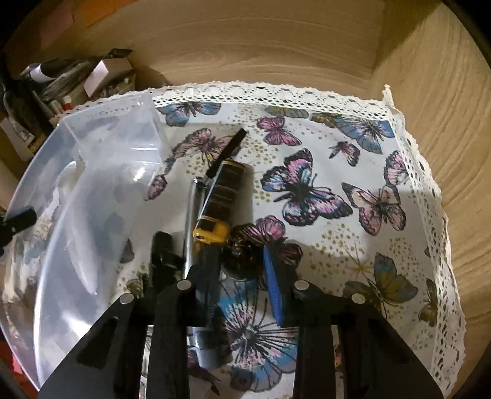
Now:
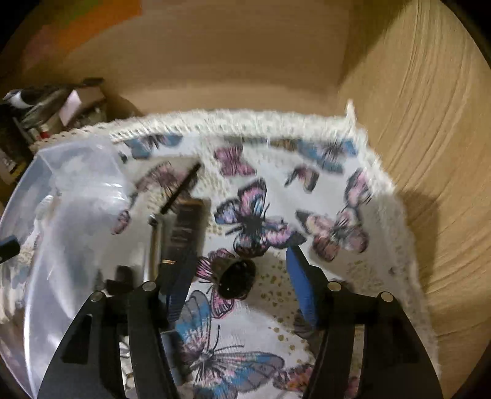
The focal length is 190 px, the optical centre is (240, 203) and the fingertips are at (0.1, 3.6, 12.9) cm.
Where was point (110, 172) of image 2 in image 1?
[145, 135]
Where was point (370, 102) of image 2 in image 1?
[405, 89]
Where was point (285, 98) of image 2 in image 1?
[321, 79]
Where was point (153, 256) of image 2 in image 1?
[196, 220]
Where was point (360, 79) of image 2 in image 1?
[395, 66]
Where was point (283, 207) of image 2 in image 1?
[329, 179]
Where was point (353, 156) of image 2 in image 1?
[390, 138]
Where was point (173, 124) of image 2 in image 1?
[211, 94]
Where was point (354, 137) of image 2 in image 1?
[391, 121]
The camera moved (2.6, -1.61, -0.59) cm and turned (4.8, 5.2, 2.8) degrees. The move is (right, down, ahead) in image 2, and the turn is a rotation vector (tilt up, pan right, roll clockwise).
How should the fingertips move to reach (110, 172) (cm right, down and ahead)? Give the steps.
Match in image 1: (145, 135)
Lens distortion: too large to triangulate
Estimated depth ≈ 17.0 cm
Right of the camera ≈ -14.1 cm
Down from the camera ≈ -3.5 cm
From the fingertips = (right, down, depth) - fingertips = (-14.1, -3.5, 17.0) - (0.1, 3.6, 12.9) = (-14.2, -7.1, 4.1) cm
Would closing now pinch that exact spot? no
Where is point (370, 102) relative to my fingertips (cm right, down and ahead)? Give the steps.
Match in image 1: (405, 89)
Lens distortion: too large to triangulate
Estimated depth ≈ 16.3 cm
Right of the camera ≈ 15.5 cm
Down from the camera ≈ -12.2 cm
From the fingertips = (right, down, depth) - fingertips = (15.5, -12.2, 16.3) - (0.1, 3.6, 12.9) = (15.4, -15.8, 3.4) cm
Would closing now pinch that exact spot? no
